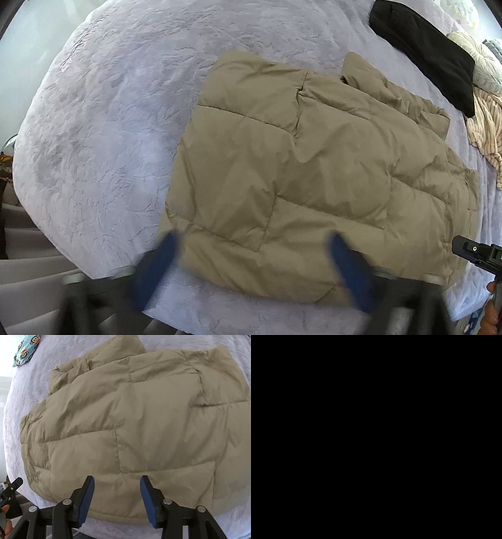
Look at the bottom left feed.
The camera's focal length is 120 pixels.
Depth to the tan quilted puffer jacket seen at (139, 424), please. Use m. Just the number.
0.16
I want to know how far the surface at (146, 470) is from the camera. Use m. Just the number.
0.16
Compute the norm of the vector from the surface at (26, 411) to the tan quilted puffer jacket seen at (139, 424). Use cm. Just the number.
50
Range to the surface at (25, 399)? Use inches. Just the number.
15
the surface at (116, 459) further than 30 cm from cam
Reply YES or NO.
NO
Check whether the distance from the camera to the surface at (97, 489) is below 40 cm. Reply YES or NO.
YES
